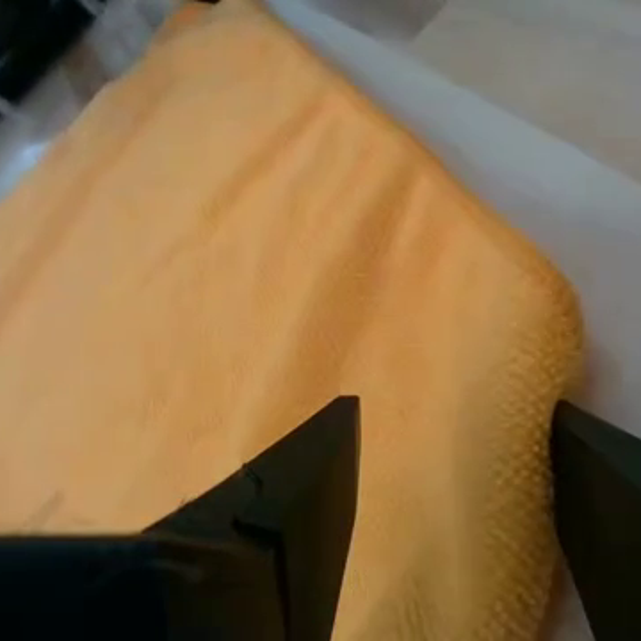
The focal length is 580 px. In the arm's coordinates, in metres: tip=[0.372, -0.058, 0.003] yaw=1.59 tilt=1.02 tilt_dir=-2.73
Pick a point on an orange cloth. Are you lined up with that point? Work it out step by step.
Orange cloth: pixel (237, 264)
Spot straight below the gripper: (487, 445)
Offset right in the picture ≈ -0.085 m
Offset up in the picture ≈ 0.079 m
Picture right, in the arm's axes = (cos(yaw), sin(yaw)) = (cos(1.59), sin(1.59)) = (-0.019, 1.000)
Picture up, in the arm's axes = (-sin(yaw), cos(yaw)) = (-1.000, -0.019)
Move = offset right · picture right + offset up · picture up = -0.085 · (-0.019, 1.000) + 0.079 · (-1.000, -0.019) = (-0.077, -0.087) m
Goal = tip + move = (0.372, -0.058) + (-0.077, -0.087) = (0.295, -0.145) m
Distance to move = √((-0.077)² + (-0.087)²) = 0.116 m
Lined up (within 0.02 m)? 0.116 ≥ 0.02, so no
